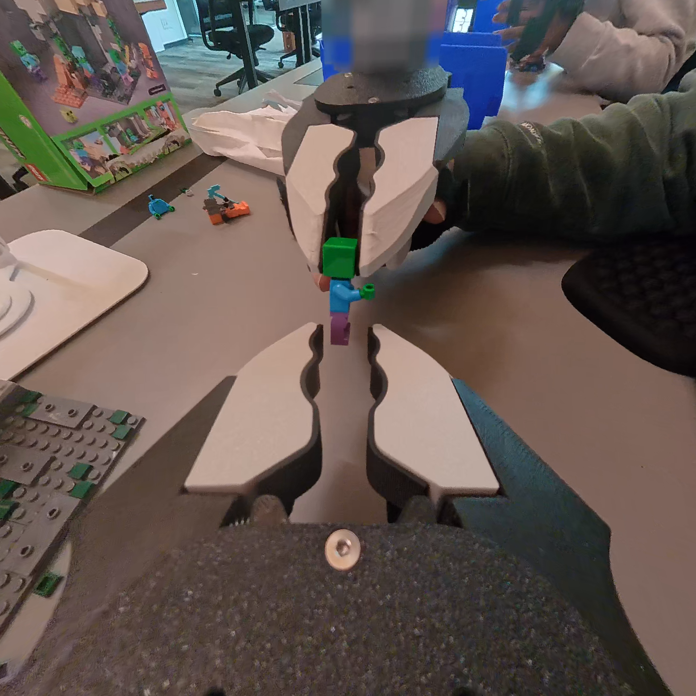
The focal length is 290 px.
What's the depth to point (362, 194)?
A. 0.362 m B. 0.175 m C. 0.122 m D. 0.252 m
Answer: B
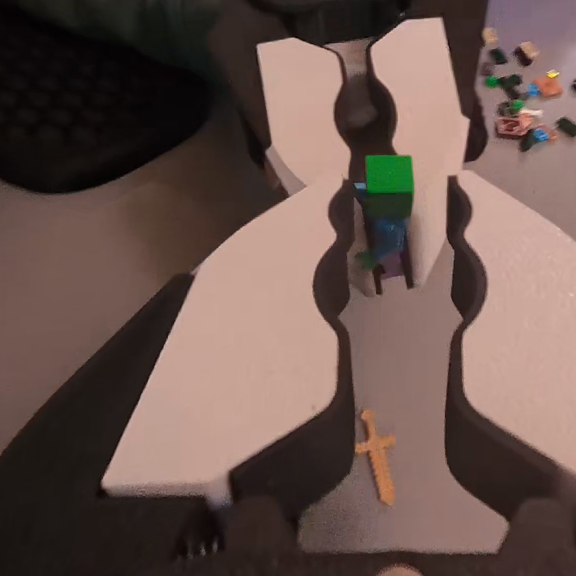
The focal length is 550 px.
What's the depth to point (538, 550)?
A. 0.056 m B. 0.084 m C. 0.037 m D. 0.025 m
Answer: A
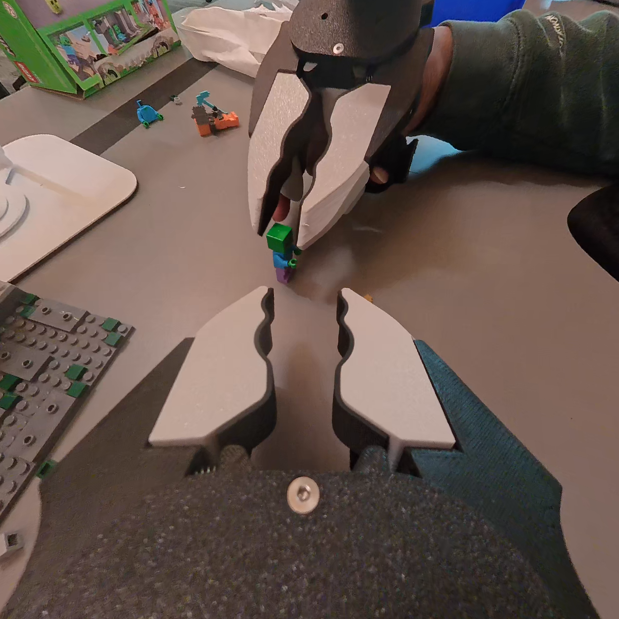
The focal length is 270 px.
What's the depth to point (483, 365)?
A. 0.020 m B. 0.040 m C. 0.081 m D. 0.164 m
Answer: D
